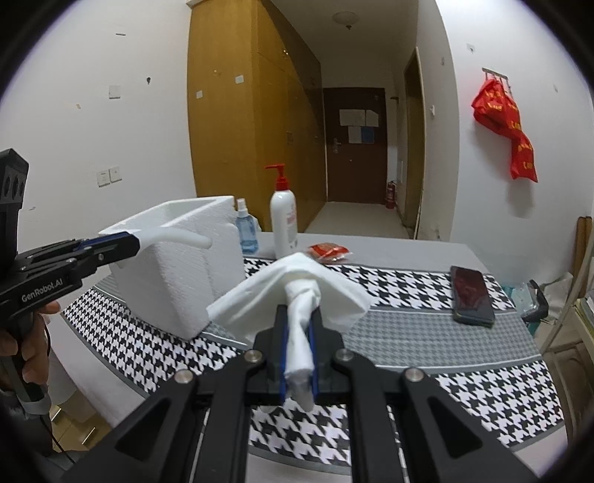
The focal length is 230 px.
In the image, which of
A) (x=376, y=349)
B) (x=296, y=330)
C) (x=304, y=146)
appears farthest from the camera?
(x=304, y=146)

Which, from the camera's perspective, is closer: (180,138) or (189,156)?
(180,138)

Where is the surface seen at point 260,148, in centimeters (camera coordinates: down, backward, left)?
(-72.4, -145.1, 26.0)

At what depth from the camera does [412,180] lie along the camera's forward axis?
2.421m

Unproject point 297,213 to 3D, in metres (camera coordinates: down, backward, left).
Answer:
(-0.430, -2.426, -0.004)

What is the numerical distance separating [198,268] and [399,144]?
360.5cm

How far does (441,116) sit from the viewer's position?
3.656 feet

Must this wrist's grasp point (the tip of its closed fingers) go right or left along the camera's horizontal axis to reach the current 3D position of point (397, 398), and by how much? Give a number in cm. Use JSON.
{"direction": "right", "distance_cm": 3.2}

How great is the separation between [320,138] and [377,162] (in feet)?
3.365

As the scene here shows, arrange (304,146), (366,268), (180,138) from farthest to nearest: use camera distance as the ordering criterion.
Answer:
(304,146)
(180,138)
(366,268)

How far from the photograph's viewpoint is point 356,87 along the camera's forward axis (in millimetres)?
2949

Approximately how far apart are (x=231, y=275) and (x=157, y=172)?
134.5cm

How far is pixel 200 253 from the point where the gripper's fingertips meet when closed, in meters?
0.209

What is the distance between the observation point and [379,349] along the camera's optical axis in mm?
256

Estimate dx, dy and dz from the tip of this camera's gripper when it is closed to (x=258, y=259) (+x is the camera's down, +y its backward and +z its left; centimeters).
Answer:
(-2.2, -37.4, 8.8)

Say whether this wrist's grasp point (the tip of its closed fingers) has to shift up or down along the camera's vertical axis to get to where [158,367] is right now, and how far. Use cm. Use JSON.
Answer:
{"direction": "down", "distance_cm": 11.6}

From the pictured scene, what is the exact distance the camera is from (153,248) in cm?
21.5

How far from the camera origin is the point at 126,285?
27.8cm

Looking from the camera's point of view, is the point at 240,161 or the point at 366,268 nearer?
the point at 366,268

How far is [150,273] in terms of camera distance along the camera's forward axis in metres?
0.235

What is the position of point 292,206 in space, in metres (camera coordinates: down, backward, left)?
(-0.094, -0.450, 0.010)

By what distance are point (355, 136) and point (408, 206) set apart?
5.294 feet

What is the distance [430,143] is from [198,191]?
1.948 metres

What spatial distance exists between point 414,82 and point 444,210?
178.5 centimetres

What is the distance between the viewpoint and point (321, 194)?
3.525m

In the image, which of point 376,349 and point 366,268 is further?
point 366,268

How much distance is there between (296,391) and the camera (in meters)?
0.081
